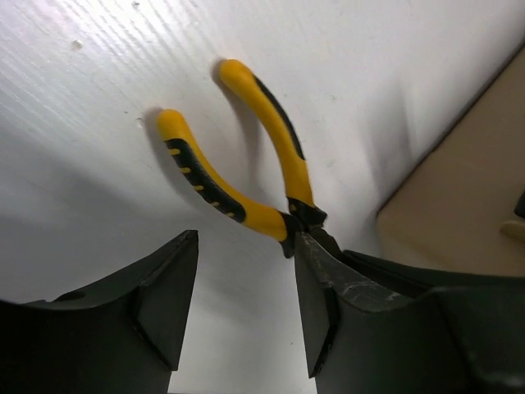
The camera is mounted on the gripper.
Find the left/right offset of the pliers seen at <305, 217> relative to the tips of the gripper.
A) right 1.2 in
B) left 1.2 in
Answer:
A
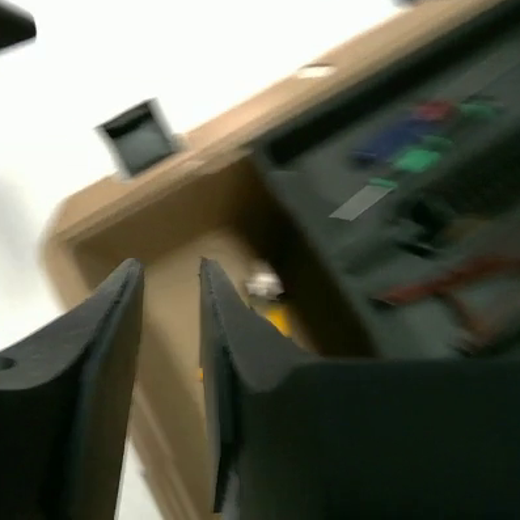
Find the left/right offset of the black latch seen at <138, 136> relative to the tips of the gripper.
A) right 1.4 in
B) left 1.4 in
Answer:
B
